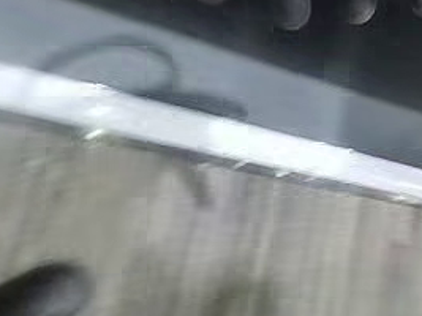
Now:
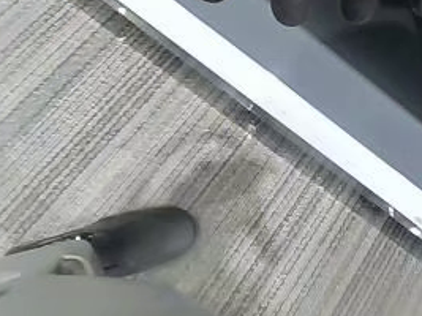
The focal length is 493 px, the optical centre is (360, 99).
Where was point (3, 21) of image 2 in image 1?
out of view
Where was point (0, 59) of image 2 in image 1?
out of view
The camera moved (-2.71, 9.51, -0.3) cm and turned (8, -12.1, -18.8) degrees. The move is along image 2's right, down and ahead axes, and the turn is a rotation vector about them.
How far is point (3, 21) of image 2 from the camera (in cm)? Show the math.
Match in image 1: out of view, so can't triangulate
Estimated depth: about 53.0 cm
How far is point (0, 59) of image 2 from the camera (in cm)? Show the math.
Match in image 1: out of view, so can't triangulate
Estimated depth: about 52.2 cm
